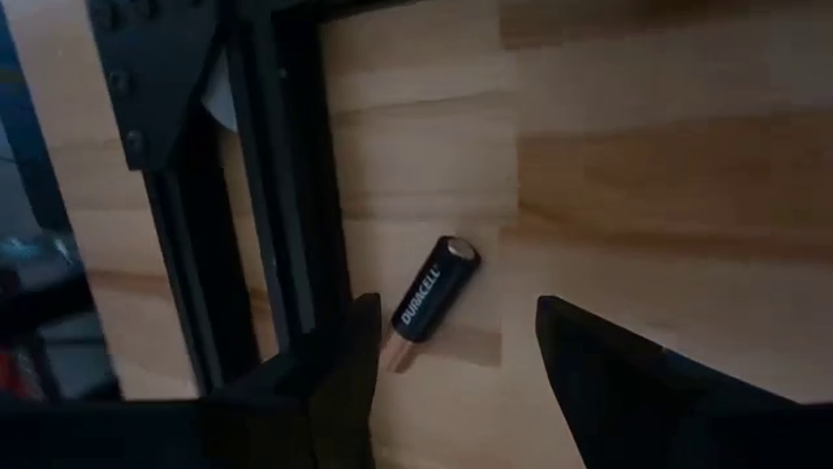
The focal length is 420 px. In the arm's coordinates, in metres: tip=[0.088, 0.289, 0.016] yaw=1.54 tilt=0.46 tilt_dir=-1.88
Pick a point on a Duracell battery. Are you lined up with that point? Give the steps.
Duracell battery: pixel (452, 262)
Where the gripper would land: (479, 290)
Error right in the picture ≈ -0.006 m
Error up in the picture ≈ 0.010 m
Picture right, in the arm's axes = (cos(yaw), sin(yaw)) = (cos(1.54), sin(1.54)) = (0.031, 1.000)
Picture up, in the arm's axes = (-sin(yaw), cos(yaw)) = (-1.000, 0.031)
Move = error right × picture right + error up × picture up = -0.006 × (0.031, 1.000) + 0.010 × (-1.000, 0.031) = (-0.010, -0.006) m
Goal = tip + move = (0.088, 0.289) + (-0.010, -0.006) = (0.078, 0.283) m
Length of the move = √((-0.010)² + (-0.006)²) = 0.012 m
Lined up (within 0.02 m)? 0.012 < 0.02, so yes
